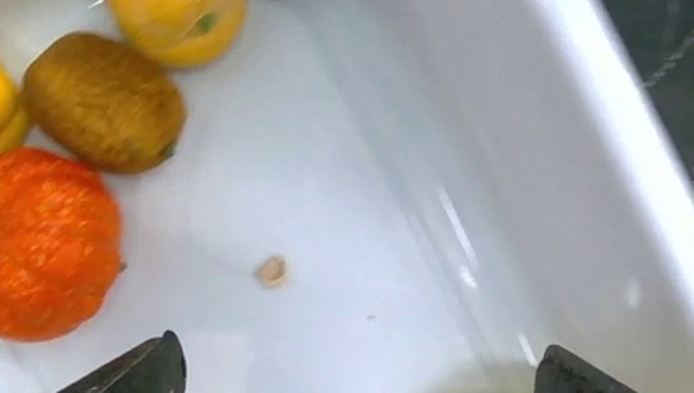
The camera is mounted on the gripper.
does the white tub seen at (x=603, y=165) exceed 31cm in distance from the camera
no
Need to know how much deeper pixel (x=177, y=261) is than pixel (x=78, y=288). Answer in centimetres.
5.1cm
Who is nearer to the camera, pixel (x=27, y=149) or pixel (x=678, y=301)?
pixel (x=678, y=301)
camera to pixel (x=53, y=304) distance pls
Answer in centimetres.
28.1cm
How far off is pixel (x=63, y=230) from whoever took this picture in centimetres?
28.0cm
